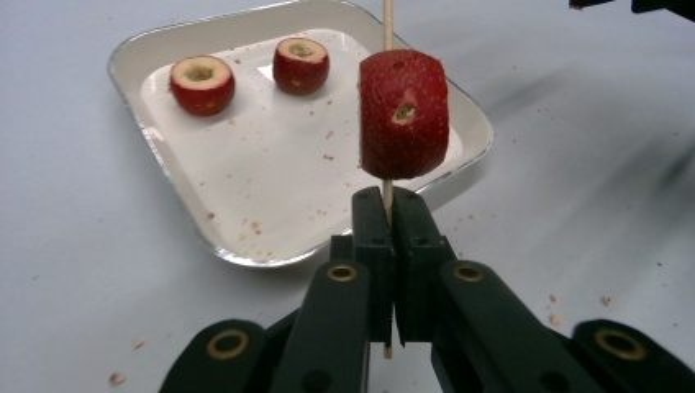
(1) ok so the point at x=330, y=177 and the point at x=389, y=130, which one is further away from the camera in this shot
Solution: The point at x=330, y=177.
(2) the depth at the point at x=253, y=140? [mm]
Solution: 171 mm.
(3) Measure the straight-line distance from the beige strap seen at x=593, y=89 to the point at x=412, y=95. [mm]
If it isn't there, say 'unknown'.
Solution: unknown
(4) how far away is the cored red fruit seen at x=404, y=115 from the camera in this shot
[mm]
If it isn't there, say 'unknown'.
Solution: 70 mm.
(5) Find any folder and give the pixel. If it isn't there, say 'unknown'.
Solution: unknown
